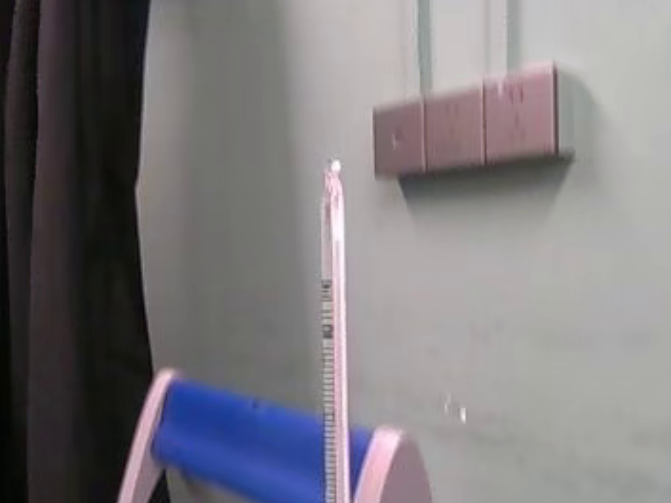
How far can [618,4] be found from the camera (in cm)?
74.5

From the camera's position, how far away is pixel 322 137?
1081 mm

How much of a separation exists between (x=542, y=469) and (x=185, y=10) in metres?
1.023

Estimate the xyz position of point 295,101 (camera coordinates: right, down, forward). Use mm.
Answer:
(-61, -225, 1129)

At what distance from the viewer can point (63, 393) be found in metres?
1.000

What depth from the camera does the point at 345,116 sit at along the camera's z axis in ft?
3.429

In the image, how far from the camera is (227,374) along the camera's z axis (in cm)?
126.4

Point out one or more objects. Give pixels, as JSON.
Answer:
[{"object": "rod", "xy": [335, 410]}]

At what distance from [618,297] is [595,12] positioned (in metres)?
0.285

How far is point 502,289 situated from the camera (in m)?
0.843

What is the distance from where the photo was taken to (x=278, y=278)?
115.8 centimetres

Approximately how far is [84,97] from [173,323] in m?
0.485

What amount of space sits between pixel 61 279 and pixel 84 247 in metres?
0.074

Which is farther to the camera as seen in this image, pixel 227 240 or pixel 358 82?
pixel 227 240

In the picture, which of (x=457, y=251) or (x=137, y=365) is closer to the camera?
(x=457, y=251)

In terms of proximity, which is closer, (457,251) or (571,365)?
(571,365)

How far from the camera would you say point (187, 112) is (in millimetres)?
1370

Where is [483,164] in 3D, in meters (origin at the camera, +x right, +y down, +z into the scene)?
(0.159, -0.094, 0.823)
